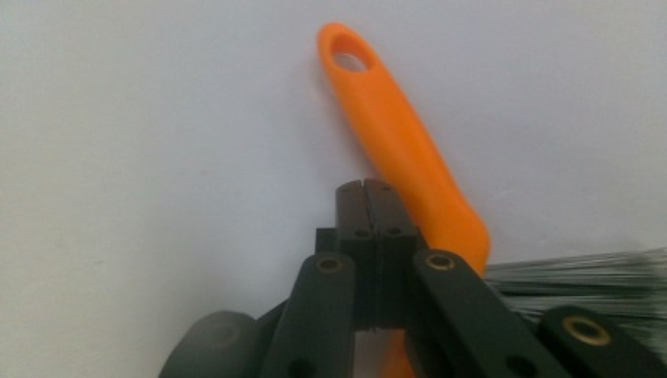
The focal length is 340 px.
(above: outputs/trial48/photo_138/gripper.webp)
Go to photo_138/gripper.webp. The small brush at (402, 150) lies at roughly 102 mm from the camera.
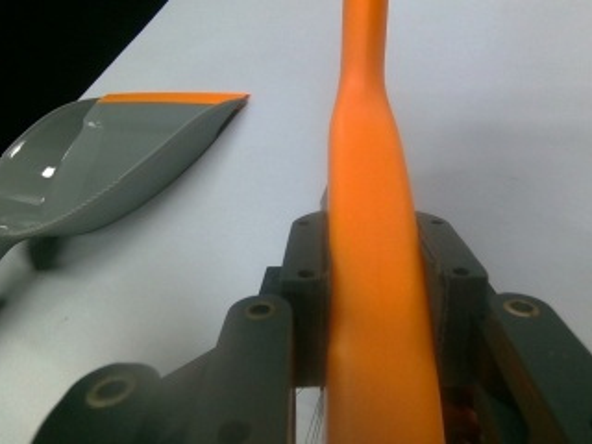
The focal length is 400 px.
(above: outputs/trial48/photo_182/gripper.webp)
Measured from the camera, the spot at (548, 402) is 45 mm away.
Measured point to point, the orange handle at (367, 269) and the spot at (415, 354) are 19 mm apart.
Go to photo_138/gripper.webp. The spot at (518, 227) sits 119 mm from the camera.
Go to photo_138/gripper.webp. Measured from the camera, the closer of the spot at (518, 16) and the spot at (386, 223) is the spot at (386, 223).
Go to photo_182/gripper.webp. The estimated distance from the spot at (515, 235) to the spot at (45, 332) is 243 mm.
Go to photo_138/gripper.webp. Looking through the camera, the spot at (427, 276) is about 67 mm away.
